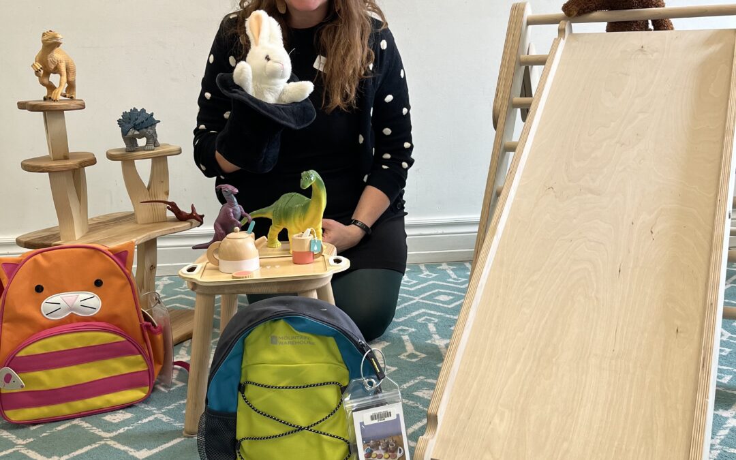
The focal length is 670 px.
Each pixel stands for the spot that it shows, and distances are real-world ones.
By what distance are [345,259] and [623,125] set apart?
562mm

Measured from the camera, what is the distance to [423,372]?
144 centimetres

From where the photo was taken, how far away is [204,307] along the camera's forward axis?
1.16 meters

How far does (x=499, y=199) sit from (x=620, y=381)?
363 mm

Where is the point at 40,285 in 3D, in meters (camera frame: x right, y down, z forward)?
(-0.61, 0.10, 1.24)

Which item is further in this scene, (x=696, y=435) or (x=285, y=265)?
(x=285, y=265)

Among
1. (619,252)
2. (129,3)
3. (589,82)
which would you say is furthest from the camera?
(129,3)

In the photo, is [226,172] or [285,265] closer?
[285,265]

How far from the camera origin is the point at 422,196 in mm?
2295

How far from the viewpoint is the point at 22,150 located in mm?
2102

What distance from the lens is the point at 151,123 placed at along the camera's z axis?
1.66 metres

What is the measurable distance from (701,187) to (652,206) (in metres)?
0.08

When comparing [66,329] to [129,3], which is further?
[129,3]

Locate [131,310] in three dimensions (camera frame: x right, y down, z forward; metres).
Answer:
(-0.45, 0.15, 1.29)

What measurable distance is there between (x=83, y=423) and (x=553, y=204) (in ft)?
3.11

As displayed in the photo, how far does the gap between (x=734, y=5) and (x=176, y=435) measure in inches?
50.8

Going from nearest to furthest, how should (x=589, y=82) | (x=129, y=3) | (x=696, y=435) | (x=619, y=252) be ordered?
(x=696, y=435)
(x=619, y=252)
(x=589, y=82)
(x=129, y=3)

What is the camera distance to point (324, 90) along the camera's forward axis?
1524mm

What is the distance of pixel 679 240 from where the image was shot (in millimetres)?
1052

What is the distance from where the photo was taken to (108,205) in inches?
85.4

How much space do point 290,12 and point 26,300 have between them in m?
0.83

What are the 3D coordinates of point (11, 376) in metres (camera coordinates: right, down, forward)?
(-0.64, 0.26, 1.21)

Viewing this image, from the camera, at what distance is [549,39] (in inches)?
86.8
